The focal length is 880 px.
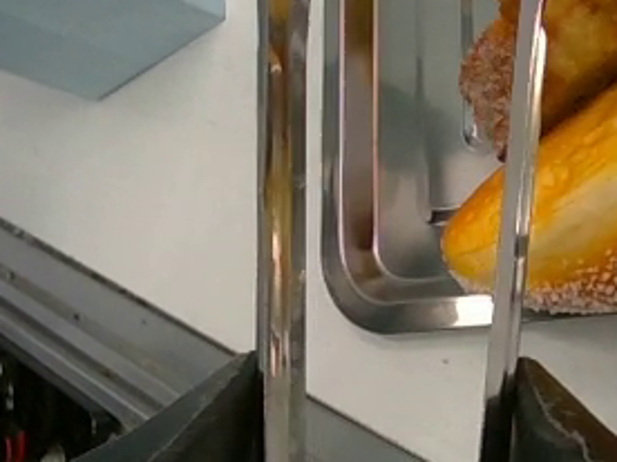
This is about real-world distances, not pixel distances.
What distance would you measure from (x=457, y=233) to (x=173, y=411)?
14.5 cm

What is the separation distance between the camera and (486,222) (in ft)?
0.782

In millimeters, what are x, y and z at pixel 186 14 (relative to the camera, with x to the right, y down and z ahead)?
(-56, -103, 435)

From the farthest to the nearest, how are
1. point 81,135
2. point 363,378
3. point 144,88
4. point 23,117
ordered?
point 23,117 > point 81,135 > point 144,88 > point 363,378

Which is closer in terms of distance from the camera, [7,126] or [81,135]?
[81,135]

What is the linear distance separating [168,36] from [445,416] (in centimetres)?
24.5

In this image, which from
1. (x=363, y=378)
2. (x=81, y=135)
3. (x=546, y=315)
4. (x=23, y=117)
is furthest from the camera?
(x=23, y=117)

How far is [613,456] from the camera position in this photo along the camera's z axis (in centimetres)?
9.5

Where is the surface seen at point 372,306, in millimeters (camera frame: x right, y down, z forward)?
(25, 29, 334)

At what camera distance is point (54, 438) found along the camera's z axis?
486 millimetres

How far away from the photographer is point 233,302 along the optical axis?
1.329 ft

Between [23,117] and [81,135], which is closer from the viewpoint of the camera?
[81,135]

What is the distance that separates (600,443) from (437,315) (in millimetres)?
212

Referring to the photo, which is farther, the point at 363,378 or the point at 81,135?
the point at 81,135

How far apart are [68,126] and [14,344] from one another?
13.3 cm

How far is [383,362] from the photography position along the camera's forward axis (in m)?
0.336

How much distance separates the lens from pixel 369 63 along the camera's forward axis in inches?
14.37

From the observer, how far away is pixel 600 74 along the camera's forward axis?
0.752ft

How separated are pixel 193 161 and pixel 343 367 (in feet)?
0.478

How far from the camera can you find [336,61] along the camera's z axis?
0.367 metres

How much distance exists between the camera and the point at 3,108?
59.8cm

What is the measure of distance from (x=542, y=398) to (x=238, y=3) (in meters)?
0.352

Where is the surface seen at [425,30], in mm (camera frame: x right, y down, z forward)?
(47, -79, 347)
